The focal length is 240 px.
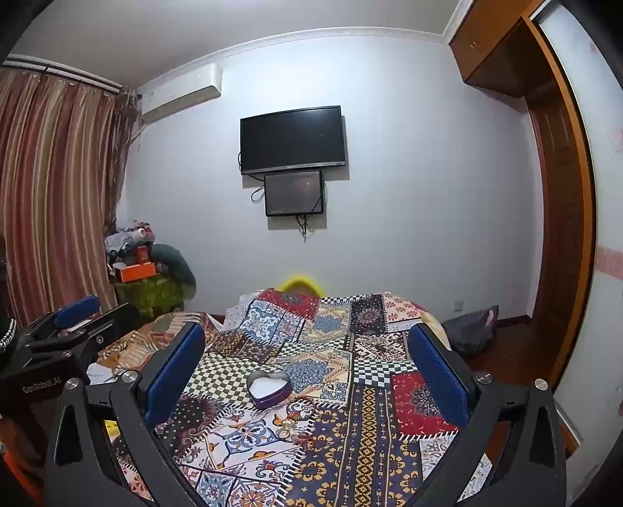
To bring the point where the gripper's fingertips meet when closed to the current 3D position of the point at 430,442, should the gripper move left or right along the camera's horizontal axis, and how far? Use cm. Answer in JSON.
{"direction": "right", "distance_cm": 20.0}

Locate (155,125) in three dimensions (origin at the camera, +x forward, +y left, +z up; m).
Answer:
(1.703, 1.395, 1.245)

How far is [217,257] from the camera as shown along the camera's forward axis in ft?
5.878

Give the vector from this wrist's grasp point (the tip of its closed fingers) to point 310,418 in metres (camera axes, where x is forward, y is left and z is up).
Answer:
(0.227, -0.012, -0.246)

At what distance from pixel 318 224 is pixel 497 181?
1.447 meters

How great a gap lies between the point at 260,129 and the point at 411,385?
1668 millimetres

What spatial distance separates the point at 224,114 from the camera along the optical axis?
62.42 inches

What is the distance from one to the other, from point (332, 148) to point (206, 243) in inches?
46.04

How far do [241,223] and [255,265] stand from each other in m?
0.325

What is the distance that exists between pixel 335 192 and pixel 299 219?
0.303m

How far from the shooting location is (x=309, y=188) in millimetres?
1520

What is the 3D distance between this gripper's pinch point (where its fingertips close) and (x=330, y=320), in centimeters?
83.0

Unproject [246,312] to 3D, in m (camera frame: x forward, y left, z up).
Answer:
(0.860, 0.209, -0.203)

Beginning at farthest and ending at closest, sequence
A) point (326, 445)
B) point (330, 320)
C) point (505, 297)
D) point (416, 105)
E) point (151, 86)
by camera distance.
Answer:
1. point (151, 86)
2. point (505, 297)
3. point (416, 105)
4. point (330, 320)
5. point (326, 445)

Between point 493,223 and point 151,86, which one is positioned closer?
point 493,223

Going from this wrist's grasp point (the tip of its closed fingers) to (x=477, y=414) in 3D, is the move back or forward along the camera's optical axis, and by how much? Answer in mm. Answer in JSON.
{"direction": "back", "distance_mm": 81}

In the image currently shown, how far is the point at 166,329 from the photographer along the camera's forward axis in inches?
44.21

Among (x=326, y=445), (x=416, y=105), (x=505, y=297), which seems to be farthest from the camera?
(x=505, y=297)

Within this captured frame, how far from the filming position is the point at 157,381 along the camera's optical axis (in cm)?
6.6

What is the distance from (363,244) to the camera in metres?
1.593

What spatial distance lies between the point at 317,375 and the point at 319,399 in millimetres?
100

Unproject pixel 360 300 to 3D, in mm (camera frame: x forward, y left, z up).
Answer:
(1005, -247, -184)

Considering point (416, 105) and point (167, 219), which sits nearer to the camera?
point (416, 105)

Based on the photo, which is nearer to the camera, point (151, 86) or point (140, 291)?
point (140, 291)

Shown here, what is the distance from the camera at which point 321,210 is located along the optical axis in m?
1.539

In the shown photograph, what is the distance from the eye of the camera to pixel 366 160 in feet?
4.889

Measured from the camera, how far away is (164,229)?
183.5 cm
